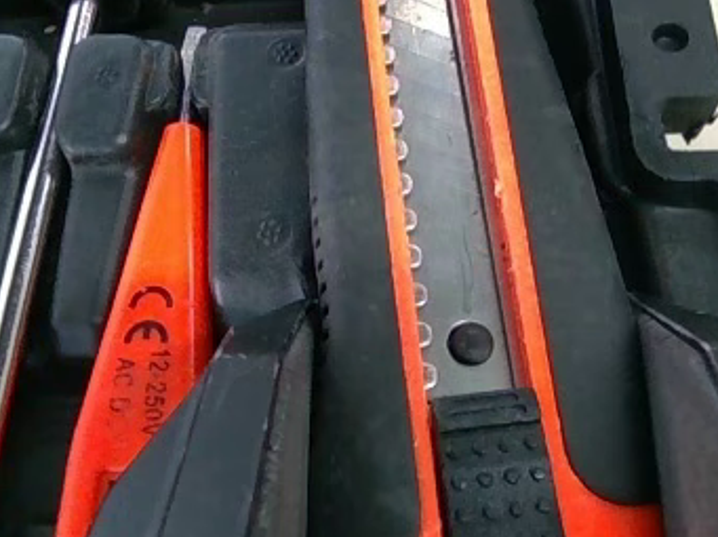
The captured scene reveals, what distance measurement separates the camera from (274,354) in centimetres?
9.2

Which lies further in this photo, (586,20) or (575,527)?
(586,20)

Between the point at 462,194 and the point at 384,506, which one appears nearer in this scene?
the point at 384,506

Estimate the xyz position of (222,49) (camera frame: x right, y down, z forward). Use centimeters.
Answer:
(-2.0, -3.2, 12.2)

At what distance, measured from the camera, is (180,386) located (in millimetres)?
102

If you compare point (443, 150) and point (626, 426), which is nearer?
point (626, 426)

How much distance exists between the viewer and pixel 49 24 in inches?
5.96

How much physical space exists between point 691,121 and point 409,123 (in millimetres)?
38

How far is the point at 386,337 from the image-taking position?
0.102 meters

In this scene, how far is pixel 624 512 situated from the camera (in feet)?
0.295

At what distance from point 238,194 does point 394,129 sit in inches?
0.94

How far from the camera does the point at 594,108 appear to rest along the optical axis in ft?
0.371

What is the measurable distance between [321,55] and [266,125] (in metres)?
0.016

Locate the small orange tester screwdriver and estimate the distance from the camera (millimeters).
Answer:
(140, 348), 105 millimeters

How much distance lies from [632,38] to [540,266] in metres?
0.033

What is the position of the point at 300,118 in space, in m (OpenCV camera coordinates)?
(-0.008, -0.020, 0.115)

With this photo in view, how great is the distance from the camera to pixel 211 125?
0.118m

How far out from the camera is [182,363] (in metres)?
0.103

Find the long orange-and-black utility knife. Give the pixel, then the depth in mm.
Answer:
[447, 199], 113 mm
